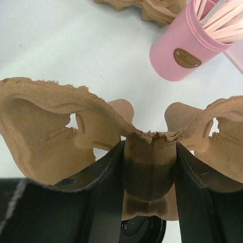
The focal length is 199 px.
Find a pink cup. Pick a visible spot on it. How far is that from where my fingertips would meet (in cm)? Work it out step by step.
Where the fingertips would meet: at (149, 145), depth ≈ 14.9 cm
Pink cup: at (182, 53), depth ≈ 36.0 cm
Forward = object depth - fingertip depth = 36.0 - 14.9 = 21.1 cm
Right of the fingertips ≈ 5.8 cm
Down from the fingertips ≈ -14.4 cm
Distance = sqrt(forward^2 + right^2 + down^2) = sqrt(21.1^2 + 5.8^2 + (-14.4)^2) = 26.2 cm
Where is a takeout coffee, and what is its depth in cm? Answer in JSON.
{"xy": [139, 232], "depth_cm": 28.3}
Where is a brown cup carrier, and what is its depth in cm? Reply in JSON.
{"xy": [48, 127], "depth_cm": 14.3}
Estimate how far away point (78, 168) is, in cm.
16.2
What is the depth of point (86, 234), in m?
0.063
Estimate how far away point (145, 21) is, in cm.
44.9
